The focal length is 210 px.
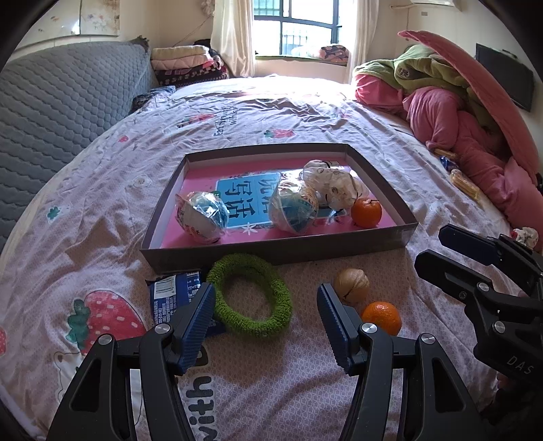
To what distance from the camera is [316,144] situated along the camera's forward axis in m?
0.352

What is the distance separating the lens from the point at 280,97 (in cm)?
67.5

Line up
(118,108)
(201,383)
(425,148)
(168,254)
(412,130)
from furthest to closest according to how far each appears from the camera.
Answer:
(118,108) → (412,130) → (425,148) → (168,254) → (201,383)

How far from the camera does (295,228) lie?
0.196 m

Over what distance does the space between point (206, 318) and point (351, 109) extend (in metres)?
0.800

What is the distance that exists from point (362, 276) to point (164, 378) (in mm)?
166

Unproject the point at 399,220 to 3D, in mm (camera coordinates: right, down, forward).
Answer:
(166, -15, 228)

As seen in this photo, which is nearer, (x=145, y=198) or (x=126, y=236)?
(x=126, y=236)

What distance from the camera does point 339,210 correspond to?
239 mm

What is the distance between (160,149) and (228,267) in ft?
1.237

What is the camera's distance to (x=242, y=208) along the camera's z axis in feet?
0.871

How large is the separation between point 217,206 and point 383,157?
0.363 meters

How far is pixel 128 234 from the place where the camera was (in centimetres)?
24.2

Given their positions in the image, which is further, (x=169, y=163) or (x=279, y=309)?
(x=169, y=163)

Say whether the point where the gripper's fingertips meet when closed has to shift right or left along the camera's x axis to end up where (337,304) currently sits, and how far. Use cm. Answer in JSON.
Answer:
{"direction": "right", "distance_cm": 3.4}

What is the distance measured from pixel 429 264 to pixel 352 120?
0.591 metres

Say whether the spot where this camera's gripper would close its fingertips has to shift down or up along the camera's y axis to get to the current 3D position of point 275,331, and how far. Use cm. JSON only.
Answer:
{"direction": "down", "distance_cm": 3.9}

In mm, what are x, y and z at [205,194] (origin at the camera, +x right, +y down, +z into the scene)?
(-64, -39, 203)

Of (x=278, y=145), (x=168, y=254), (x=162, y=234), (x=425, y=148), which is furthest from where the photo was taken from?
(x=425, y=148)

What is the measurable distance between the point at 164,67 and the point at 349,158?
6.032 feet

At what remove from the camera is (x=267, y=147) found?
0.349m

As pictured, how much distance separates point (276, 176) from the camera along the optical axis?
12.53 inches

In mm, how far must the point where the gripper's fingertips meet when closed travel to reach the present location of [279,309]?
36

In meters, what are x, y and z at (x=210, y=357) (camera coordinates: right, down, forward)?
(-0.048, 0.103, 0.146)

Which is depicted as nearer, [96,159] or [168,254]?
[168,254]

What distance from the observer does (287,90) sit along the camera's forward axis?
809mm

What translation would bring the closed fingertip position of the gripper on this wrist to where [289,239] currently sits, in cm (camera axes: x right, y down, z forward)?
(1.9, -2.9, 5.4)
